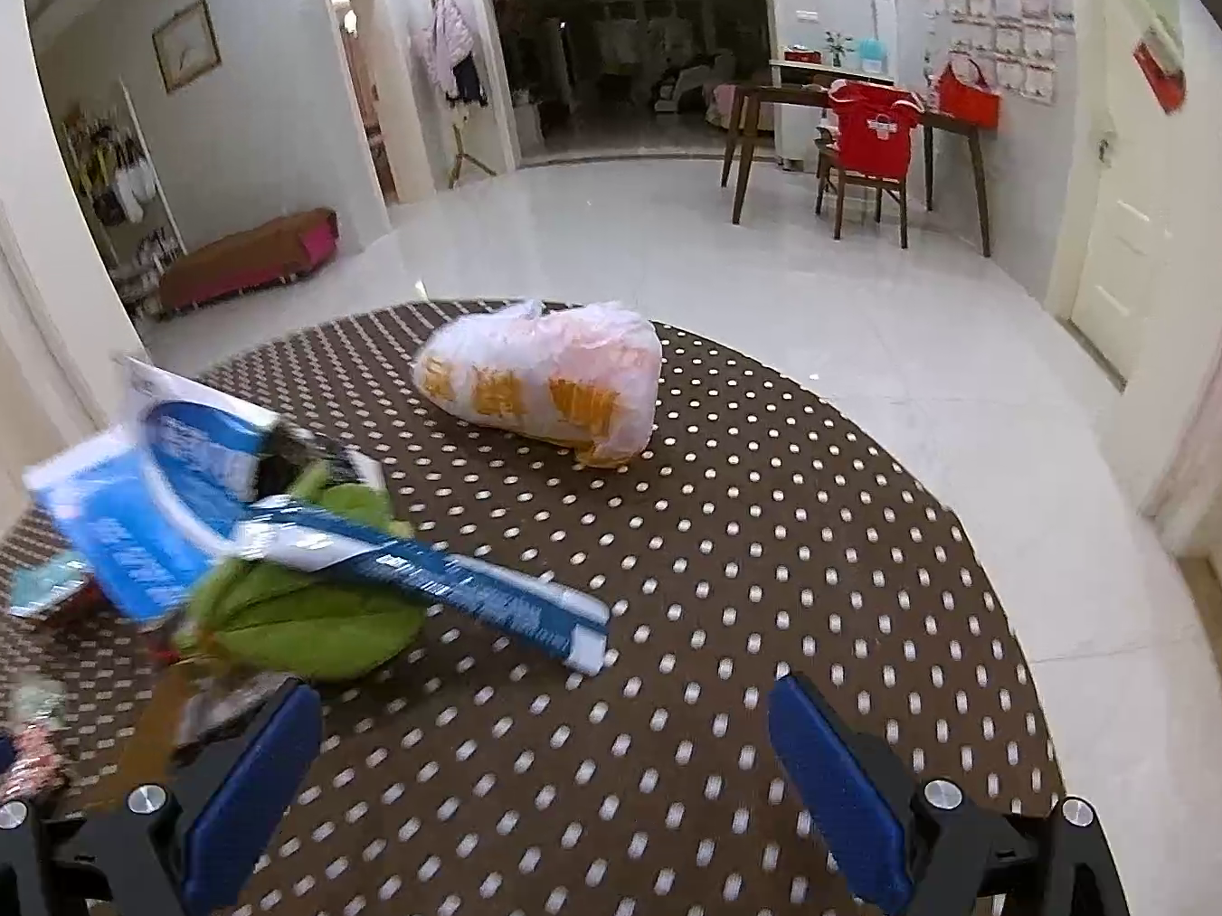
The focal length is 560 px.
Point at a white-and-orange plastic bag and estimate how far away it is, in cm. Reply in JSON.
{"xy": [543, 383], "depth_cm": 18.1}
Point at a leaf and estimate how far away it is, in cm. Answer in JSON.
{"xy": [307, 624], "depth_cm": 13.6}
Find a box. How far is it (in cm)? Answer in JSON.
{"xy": [434, 581], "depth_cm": 13.4}
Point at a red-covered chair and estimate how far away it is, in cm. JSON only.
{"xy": [867, 147], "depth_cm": 174.2}
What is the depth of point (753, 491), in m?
0.181
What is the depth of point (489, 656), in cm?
15.5
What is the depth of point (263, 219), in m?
2.721
